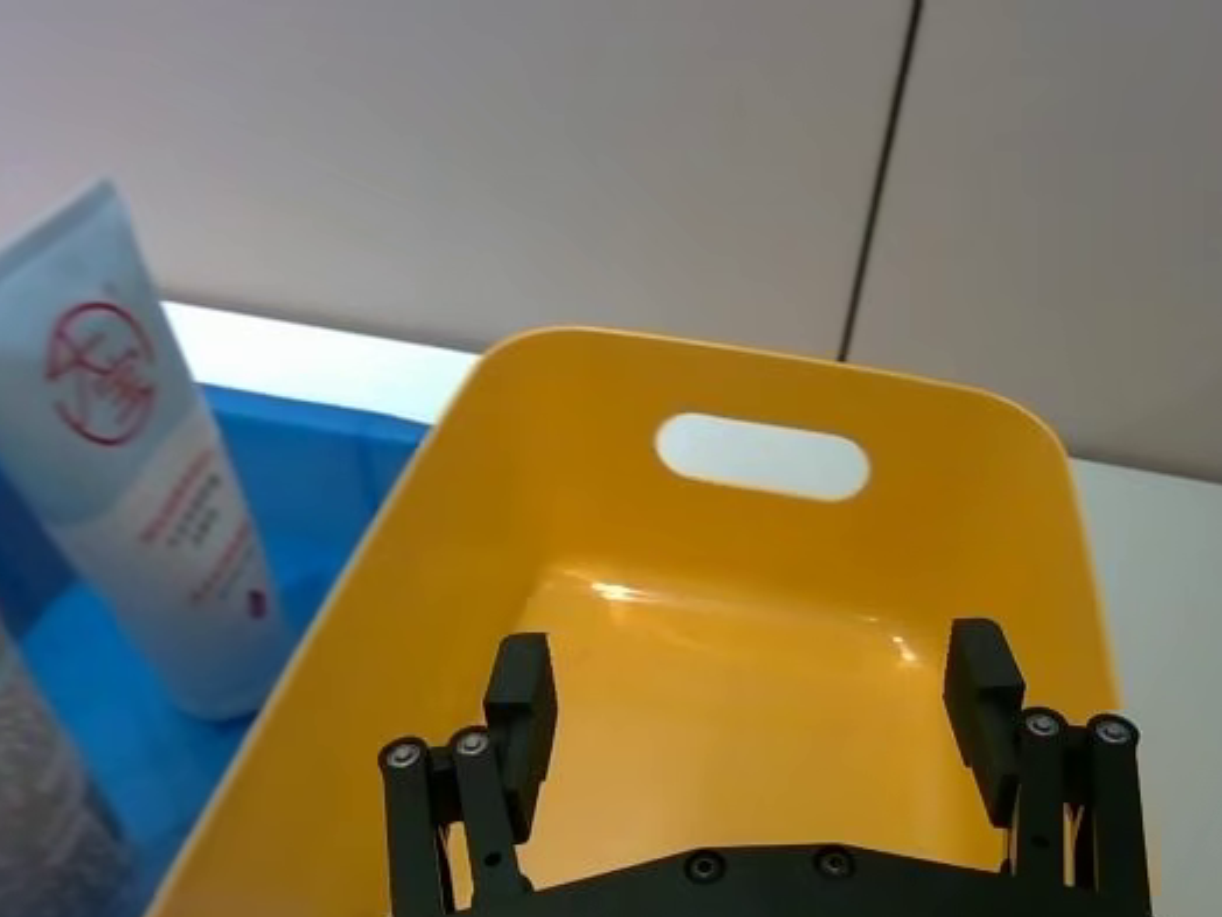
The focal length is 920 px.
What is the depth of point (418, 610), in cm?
26.8
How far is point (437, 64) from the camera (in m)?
0.381
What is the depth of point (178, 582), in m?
0.270
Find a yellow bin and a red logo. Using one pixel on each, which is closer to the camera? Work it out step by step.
Yellow bin: at (747, 635), depth ≈ 36.3 cm
Red logo: at (99, 360), depth ≈ 22.9 cm
Comparison: 22.9 < 36.3
Closer to the camera: red logo
